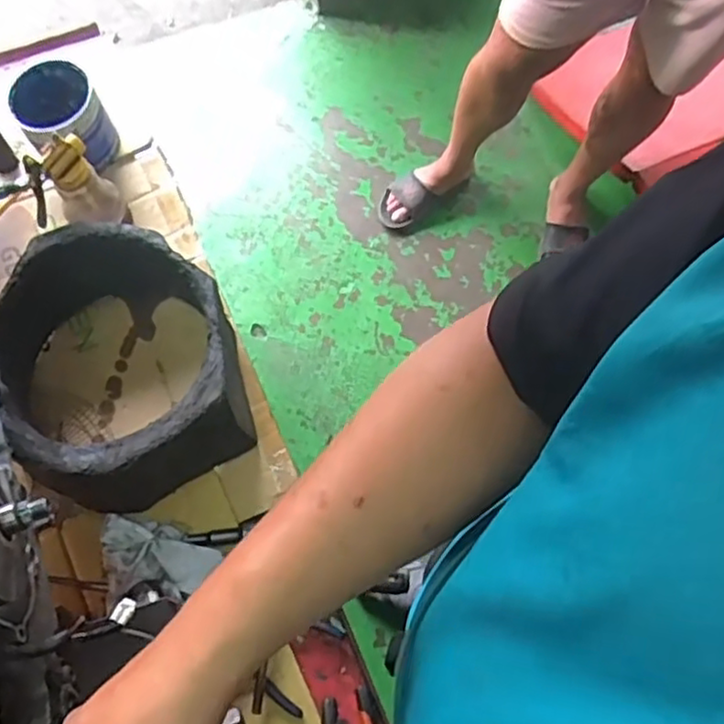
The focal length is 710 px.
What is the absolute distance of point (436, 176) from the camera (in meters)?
1.661

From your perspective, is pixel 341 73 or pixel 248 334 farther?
pixel 341 73

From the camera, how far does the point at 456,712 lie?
0.300 m

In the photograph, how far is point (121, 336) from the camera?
81.6cm

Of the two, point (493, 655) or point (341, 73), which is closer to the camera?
point (493, 655)

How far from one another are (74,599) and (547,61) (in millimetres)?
1116

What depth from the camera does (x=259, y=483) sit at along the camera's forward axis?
2.451 feet

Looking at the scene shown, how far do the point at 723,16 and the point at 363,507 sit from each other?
3.261ft

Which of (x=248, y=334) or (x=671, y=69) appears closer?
(x=671, y=69)

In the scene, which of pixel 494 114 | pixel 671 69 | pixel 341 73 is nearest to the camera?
pixel 671 69

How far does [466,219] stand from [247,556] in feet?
4.732

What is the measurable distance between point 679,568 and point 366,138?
1692 mm

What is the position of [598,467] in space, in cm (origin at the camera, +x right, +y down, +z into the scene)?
(8.7, 4.0, 26.3)

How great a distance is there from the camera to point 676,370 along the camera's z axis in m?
0.235

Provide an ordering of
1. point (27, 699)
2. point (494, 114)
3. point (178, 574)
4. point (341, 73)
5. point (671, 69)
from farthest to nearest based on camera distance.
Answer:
point (341, 73), point (494, 114), point (671, 69), point (178, 574), point (27, 699)

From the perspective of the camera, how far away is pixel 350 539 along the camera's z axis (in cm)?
35.9

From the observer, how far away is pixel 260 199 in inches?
66.83

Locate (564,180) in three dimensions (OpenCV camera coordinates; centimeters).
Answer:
(43.6, -38.8, 160.4)

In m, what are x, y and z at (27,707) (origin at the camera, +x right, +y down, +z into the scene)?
(-0.233, 0.241, 0.460)

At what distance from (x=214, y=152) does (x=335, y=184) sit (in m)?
0.298

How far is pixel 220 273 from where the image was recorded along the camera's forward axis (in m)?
1.647

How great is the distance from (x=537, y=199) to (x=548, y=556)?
1.570 meters

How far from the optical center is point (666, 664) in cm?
21.3
